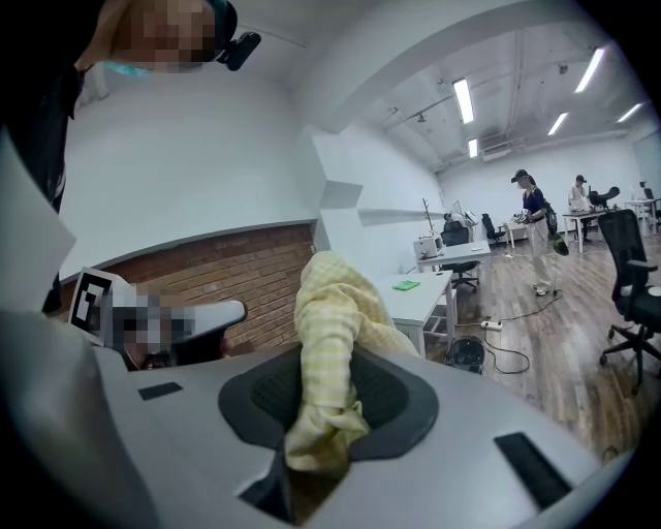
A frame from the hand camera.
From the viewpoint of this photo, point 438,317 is 1.57m away.
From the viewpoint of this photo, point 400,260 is 2.05m away.
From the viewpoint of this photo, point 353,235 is 1.25m away.
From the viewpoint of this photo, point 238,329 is 0.82m away.
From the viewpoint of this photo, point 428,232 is 3.02m away.
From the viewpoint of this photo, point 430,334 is 1.38m away.
